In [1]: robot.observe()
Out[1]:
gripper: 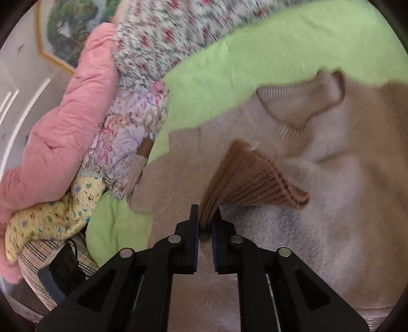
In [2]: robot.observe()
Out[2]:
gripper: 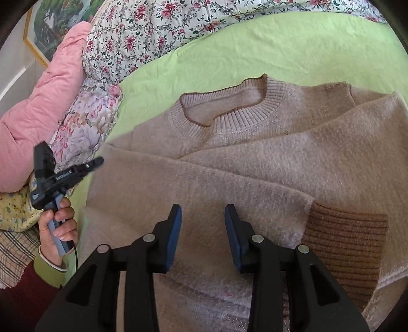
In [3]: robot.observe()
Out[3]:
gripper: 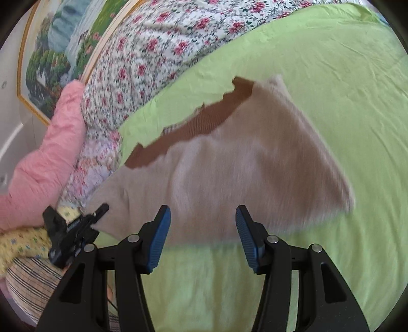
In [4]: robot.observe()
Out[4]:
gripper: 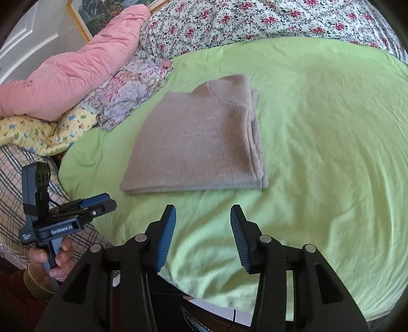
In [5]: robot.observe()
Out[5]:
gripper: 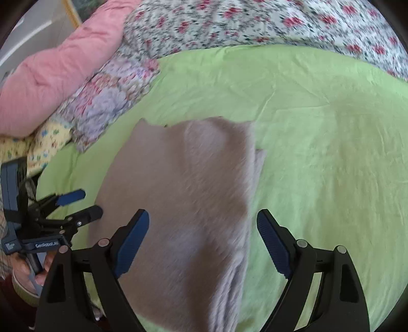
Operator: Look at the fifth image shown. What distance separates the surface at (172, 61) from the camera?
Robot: 45.8 cm
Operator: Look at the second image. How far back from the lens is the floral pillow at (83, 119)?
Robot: 44.5 cm
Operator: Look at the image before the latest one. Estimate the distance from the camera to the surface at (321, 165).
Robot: 15.4 cm
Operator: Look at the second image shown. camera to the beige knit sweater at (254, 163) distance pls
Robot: 13.0 cm
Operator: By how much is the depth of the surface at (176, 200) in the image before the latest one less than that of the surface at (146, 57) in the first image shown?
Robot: 20.2 cm
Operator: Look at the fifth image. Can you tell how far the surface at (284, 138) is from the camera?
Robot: 22.2 cm
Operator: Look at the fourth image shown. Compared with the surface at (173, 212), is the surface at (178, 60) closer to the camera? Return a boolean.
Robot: false
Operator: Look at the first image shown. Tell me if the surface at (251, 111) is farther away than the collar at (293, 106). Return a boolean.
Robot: true
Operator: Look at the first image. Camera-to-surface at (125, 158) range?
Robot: 50.6 cm
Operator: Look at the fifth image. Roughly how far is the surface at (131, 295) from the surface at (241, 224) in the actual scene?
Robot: 14.3 cm
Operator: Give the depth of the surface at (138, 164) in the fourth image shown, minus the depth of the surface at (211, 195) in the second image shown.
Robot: 11.5 cm
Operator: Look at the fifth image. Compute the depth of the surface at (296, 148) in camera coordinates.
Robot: 20.6 cm
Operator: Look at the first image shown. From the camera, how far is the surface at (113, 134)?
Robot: 49.2 cm
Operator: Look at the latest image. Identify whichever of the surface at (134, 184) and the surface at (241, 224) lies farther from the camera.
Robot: the surface at (134, 184)
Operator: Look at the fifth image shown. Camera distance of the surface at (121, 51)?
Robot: 48.7 cm
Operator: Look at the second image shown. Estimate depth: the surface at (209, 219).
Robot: 12.5 cm
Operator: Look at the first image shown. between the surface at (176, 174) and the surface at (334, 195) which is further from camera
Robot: the surface at (176, 174)
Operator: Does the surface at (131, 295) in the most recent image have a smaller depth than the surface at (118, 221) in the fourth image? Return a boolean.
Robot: true
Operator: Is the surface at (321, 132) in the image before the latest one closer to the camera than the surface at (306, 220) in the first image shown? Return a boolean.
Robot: false
